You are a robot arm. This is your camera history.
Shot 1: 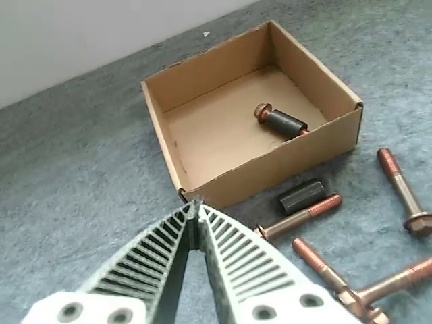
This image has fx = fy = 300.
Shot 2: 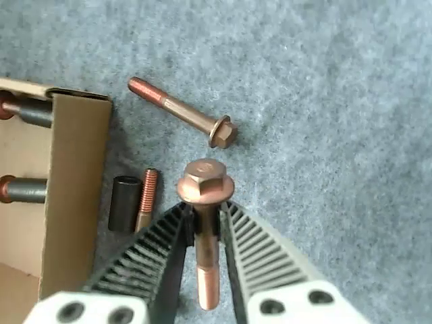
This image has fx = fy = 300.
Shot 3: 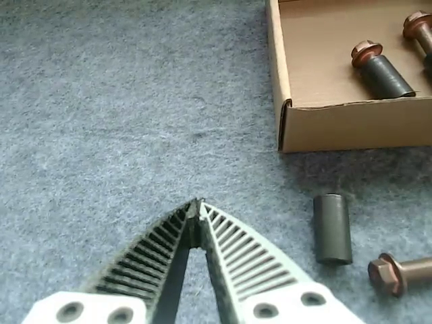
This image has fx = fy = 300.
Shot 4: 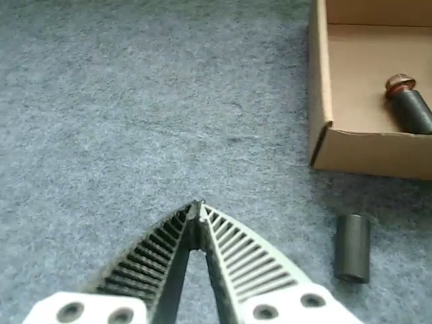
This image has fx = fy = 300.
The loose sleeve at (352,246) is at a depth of 0.168 m.
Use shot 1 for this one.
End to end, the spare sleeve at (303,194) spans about 0.034 m.
